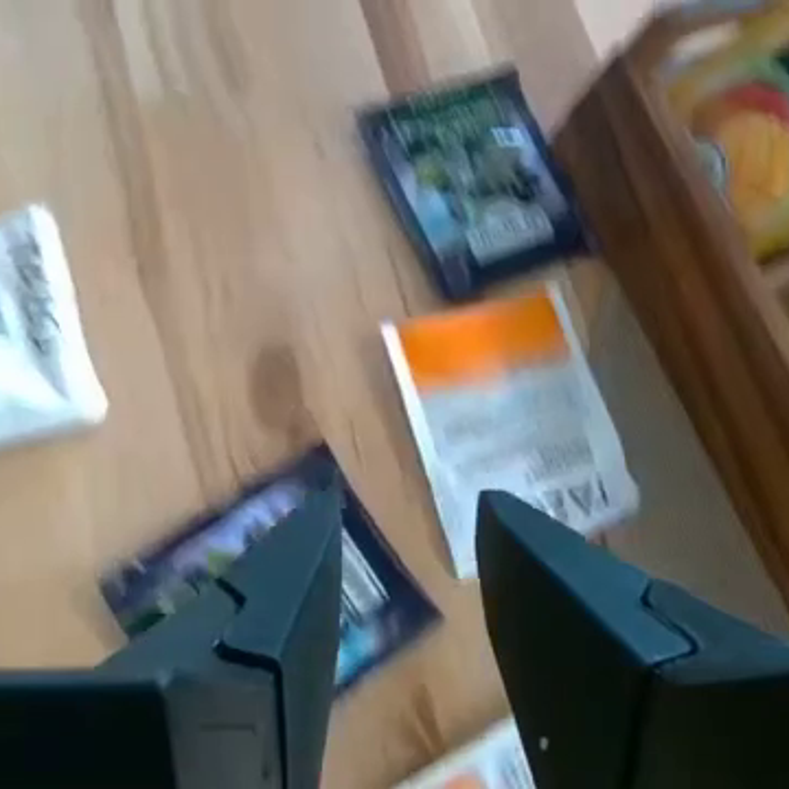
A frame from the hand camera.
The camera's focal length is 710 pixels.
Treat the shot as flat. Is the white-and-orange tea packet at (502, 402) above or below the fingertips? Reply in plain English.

The white-and-orange tea packet at (502, 402) appears above the fingertips in the shot.

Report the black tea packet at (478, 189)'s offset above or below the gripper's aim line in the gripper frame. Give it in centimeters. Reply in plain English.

The gripper's vertical error to the black tea packet at (478, 189), expressed in its own frame, is 3.7 centimeters up.

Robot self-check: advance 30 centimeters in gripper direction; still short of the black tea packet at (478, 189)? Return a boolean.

false

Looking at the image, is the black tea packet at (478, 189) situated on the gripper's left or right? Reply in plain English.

The black tea packet at (478, 189) lies to the gripper's right.

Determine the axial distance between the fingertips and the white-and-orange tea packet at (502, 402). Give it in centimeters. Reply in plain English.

The gripper's remaining advance to be level with the white-and-orange tea packet at (502, 402) is 12.0 centimeters.

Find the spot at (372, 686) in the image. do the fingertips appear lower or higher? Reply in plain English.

The fingertips are higher in the image.

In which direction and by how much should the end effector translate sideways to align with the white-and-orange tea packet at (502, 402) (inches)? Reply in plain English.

To line the gripper up with the white-and-orange tea packet at (502, 402), it needs to move 1.5 inches right.

